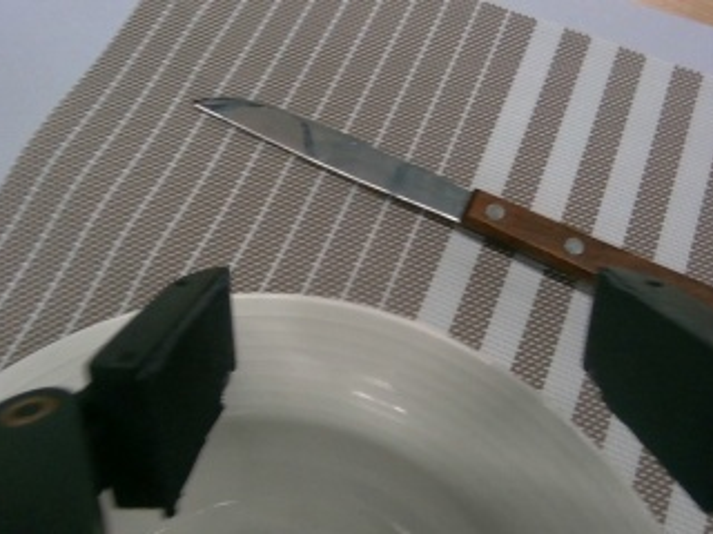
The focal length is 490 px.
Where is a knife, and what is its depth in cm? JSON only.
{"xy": [551, 241], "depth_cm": 15.7}
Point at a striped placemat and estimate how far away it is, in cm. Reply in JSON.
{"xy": [649, 152], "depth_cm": 17.8}
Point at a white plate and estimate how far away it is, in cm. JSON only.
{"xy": [379, 437], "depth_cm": 12.2}
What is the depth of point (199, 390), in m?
0.076
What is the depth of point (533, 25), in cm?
19.6
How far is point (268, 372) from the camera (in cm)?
12.3
